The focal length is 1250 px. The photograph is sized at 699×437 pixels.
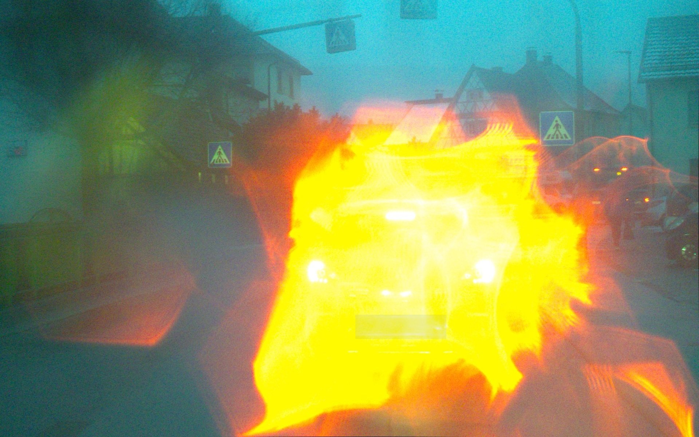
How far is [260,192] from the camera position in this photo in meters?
44.5

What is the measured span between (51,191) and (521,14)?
19579mm

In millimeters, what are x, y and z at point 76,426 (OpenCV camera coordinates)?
(-1746, 1365, 8066)

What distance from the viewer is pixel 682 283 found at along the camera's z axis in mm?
18542

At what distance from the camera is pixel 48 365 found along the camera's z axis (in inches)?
422

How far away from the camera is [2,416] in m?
8.52

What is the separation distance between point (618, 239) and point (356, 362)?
1849 cm

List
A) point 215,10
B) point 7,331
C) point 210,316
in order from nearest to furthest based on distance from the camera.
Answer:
point 7,331 → point 215,10 → point 210,316

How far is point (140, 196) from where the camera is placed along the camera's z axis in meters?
42.2

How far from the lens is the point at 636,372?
10.5 m

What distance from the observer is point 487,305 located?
30.9 feet

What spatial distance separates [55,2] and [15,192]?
16735 millimetres

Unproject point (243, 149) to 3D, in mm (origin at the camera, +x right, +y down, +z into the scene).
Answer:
(-3048, -1885, 36439)

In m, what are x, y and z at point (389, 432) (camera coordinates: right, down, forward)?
(0.31, 1.62, 9.31)

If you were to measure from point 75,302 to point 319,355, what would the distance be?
8518mm

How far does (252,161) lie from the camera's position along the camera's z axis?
120 ft

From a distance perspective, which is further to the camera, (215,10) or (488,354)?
(215,10)

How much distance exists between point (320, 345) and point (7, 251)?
718 cm

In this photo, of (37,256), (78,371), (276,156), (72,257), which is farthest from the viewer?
(276,156)

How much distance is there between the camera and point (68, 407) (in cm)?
888

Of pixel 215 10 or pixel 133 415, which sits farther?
pixel 215 10

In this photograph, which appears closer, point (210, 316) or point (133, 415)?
point (133, 415)

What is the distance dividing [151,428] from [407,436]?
203 centimetres
